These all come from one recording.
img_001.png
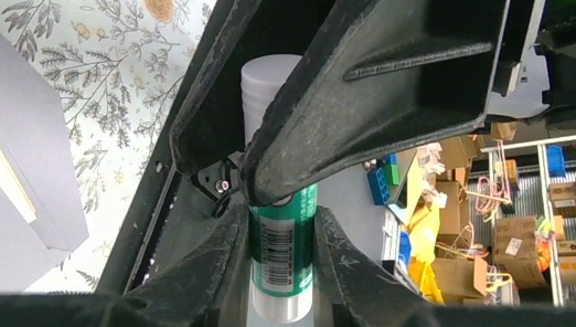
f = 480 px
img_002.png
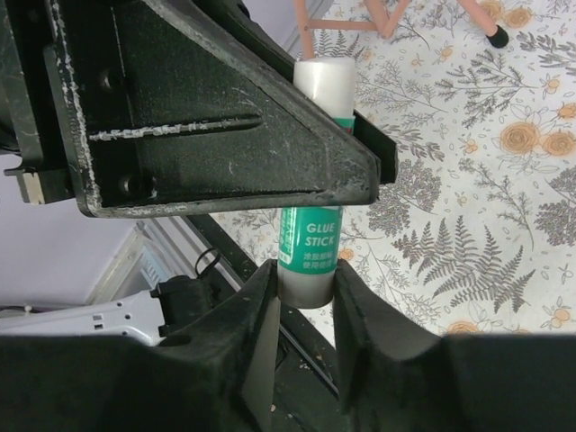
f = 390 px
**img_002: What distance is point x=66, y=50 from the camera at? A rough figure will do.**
106 millimetres

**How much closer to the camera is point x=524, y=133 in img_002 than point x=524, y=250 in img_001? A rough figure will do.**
3094 millimetres

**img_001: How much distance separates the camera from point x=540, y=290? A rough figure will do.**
3516 millimetres

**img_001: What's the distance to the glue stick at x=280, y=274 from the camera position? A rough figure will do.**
137 millimetres

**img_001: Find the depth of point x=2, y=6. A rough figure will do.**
347 millimetres

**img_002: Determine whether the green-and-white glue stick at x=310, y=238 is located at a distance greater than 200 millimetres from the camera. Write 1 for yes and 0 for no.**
0

